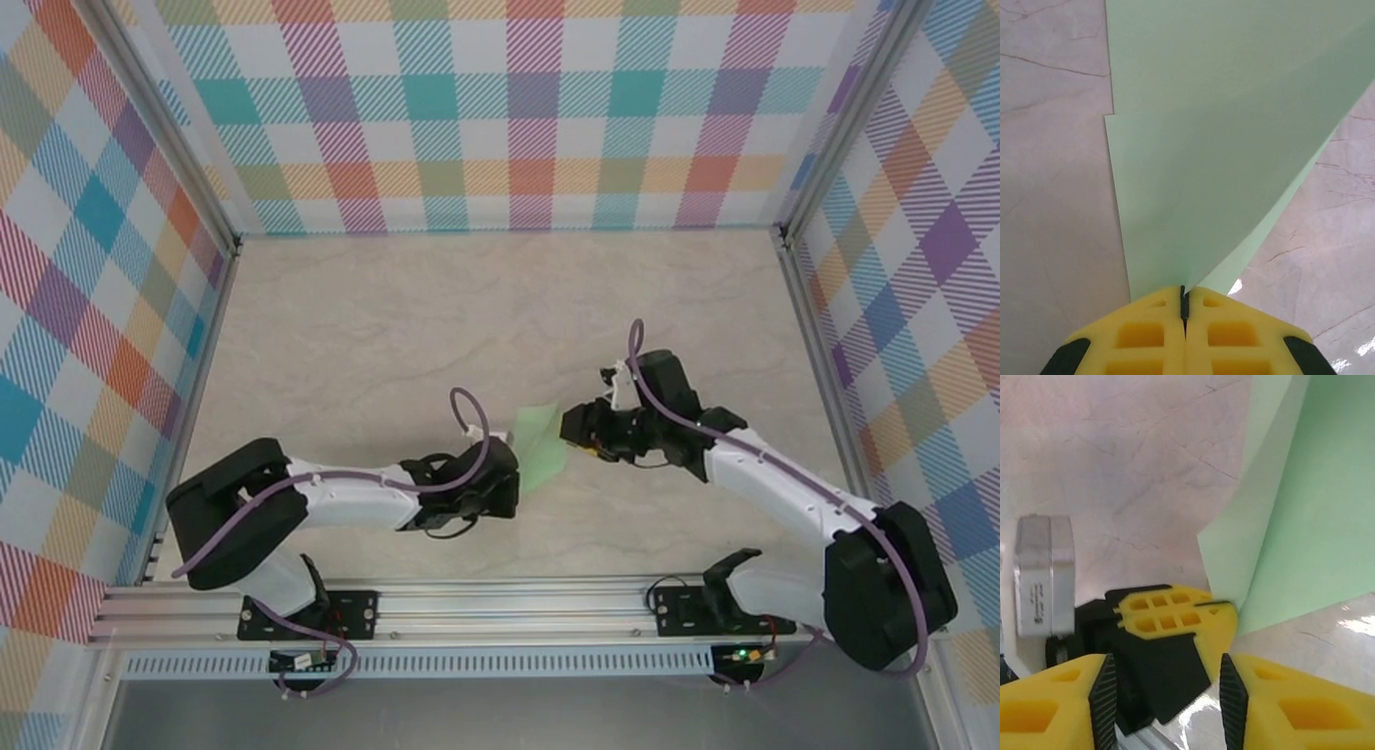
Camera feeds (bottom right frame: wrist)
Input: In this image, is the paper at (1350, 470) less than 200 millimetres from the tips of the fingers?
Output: Yep.
